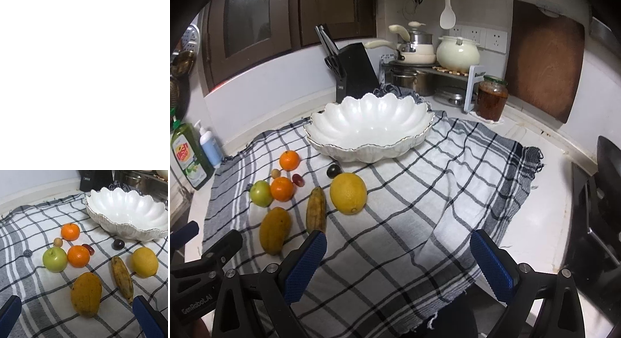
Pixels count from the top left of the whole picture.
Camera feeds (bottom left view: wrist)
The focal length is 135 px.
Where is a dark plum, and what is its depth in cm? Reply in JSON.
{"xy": [118, 244], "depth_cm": 30.1}
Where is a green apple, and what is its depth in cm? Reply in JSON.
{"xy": [55, 259], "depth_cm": 24.6}
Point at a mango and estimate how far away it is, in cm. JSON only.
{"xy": [87, 293], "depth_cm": 20.2}
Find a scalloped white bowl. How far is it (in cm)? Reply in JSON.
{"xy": [131, 216], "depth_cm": 42.6}
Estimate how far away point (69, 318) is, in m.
0.204
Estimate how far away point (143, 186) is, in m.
0.574
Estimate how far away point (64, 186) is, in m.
0.579
